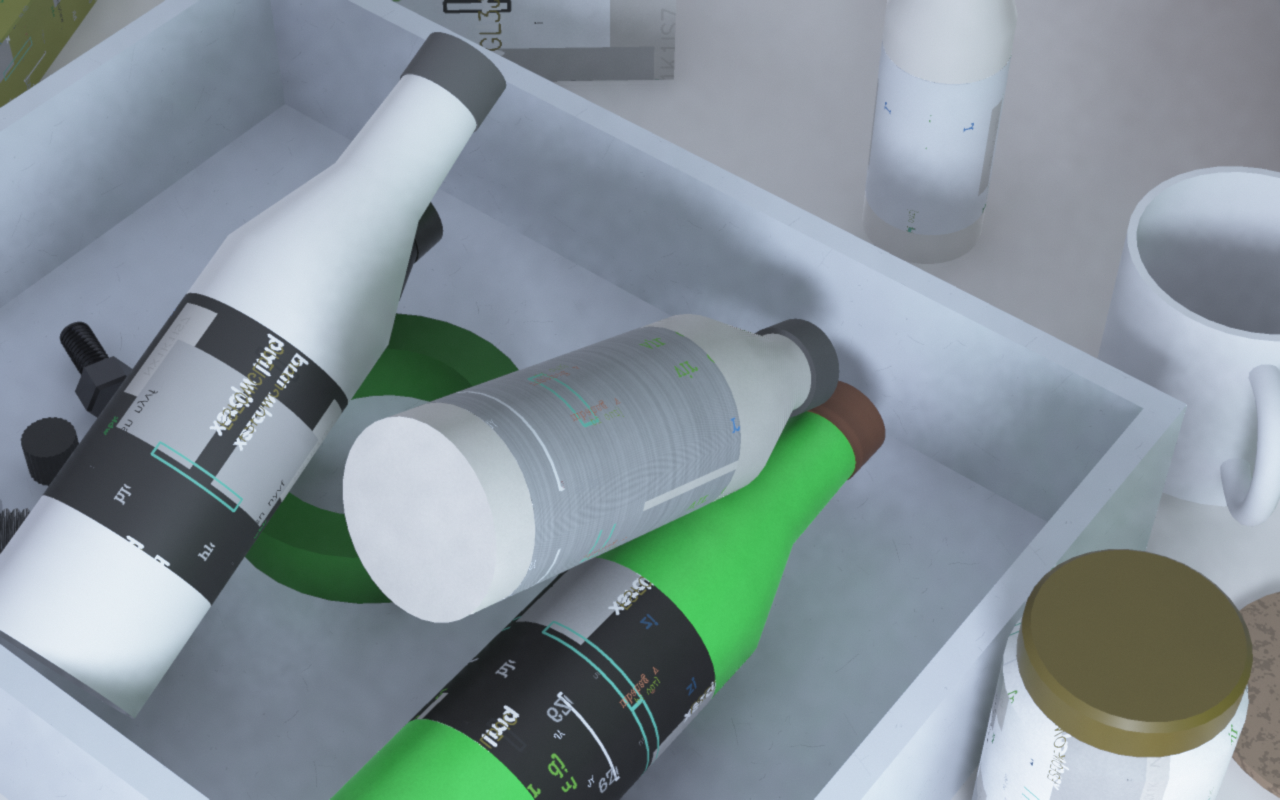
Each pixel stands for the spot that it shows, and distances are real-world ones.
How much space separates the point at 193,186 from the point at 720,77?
0.221 metres

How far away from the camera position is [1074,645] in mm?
569

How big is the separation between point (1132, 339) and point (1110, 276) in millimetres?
105

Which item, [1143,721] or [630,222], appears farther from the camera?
[630,222]

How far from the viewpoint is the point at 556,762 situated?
615 mm

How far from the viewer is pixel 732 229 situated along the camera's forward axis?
2.489ft

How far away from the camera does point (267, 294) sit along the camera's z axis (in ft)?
2.147

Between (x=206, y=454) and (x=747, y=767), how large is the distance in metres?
0.191

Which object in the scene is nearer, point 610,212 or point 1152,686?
point 1152,686

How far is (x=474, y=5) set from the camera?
0.878m

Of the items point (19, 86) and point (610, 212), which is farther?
point (19, 86)

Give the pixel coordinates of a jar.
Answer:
[1118, 685]

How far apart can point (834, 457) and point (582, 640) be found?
0.399ft

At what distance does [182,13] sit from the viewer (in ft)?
2.679

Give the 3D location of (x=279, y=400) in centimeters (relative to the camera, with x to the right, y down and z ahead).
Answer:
(-10.7, 0.0, 65.2)

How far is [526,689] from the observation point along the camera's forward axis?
62.3cm

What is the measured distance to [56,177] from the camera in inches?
31.59

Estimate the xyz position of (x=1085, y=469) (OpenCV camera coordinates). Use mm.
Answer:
(146, 23, 717)
